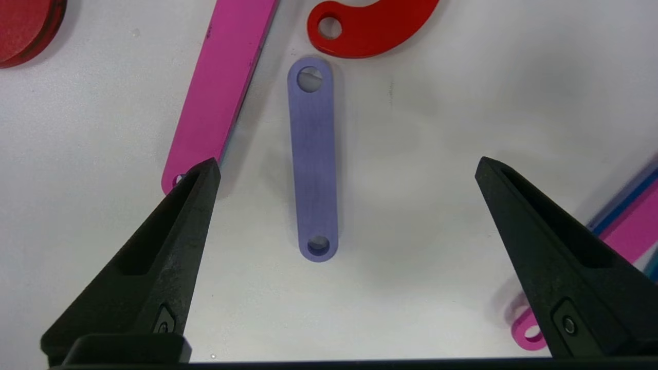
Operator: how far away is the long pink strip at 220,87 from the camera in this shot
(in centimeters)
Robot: 12.9 cm
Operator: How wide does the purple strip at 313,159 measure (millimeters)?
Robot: 19 mm
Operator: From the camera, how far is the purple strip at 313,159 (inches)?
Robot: 5.6 in
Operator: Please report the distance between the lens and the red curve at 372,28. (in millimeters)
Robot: 129 mm
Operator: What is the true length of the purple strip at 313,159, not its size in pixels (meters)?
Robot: 0.090 m
